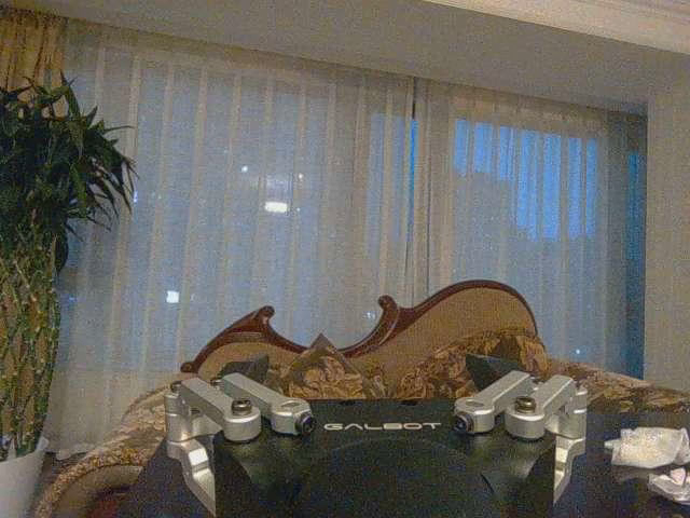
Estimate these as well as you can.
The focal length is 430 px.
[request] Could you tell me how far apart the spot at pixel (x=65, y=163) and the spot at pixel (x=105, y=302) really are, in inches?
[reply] Straight line: 39.3 inches.
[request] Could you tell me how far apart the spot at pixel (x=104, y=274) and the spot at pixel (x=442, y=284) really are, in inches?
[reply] Straight line: 79.7 inches.
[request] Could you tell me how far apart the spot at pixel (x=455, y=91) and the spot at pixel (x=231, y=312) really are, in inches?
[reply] Straight line: 81.9 inches.
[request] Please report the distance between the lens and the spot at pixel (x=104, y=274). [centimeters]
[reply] The spot at pixel (x=104, y=274) sits about 236.9 centimeters away.
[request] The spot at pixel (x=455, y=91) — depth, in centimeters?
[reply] Depth: 289.1 centimeters.
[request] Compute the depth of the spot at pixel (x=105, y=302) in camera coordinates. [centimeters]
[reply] 236.3 centimeters.
